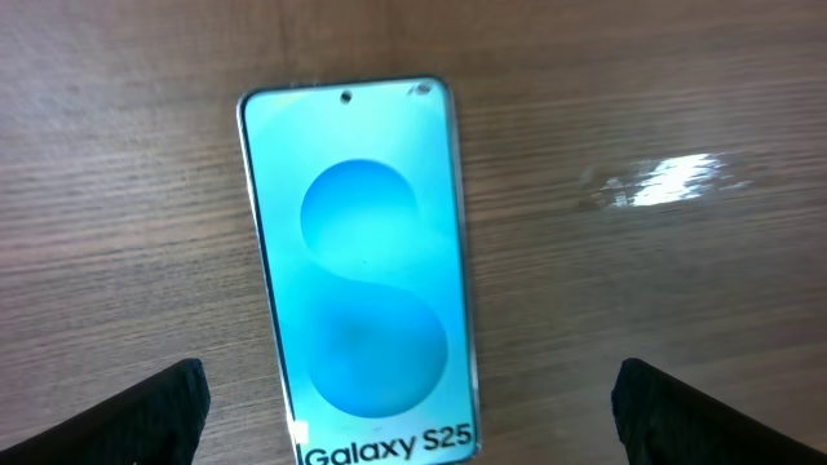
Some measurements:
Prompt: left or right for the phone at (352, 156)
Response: left

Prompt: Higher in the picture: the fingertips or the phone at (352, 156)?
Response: the phone at (352, 156)

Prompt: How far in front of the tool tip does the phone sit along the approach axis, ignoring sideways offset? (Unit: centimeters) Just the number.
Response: 6.9

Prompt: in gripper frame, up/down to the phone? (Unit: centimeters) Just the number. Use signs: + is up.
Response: 3.3

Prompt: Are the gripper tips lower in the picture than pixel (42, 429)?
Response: no

